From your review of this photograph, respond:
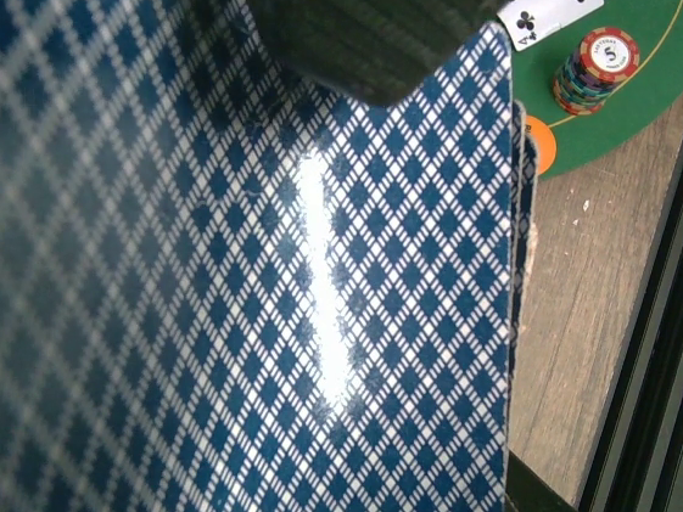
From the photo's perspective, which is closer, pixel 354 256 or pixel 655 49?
pixel 354 256

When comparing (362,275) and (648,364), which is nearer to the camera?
(362,275)

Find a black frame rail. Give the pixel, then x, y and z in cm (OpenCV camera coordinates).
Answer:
(673, 274), at (24.0, 1.3, 33.7)

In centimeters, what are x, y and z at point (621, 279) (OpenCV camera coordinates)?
(19.9, 1.6, 33.3)

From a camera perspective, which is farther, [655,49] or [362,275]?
[655,49]

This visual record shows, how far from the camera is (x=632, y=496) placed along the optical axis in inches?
12.06

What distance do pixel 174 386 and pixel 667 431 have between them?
37.3 centimetres

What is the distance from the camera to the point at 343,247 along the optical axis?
49 millimetres

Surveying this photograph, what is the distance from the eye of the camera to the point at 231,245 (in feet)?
0.157

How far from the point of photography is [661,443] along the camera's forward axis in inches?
12.24

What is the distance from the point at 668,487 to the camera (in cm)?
30.5

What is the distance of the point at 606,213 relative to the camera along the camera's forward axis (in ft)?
1.121

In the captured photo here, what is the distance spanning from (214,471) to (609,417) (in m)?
0.345

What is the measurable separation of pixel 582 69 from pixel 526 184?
322 millimetres

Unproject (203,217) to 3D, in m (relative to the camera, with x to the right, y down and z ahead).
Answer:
(-0.013, -0.004, 0.047)

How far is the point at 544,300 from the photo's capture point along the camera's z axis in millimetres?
330

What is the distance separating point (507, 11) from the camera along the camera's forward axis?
1.176ft
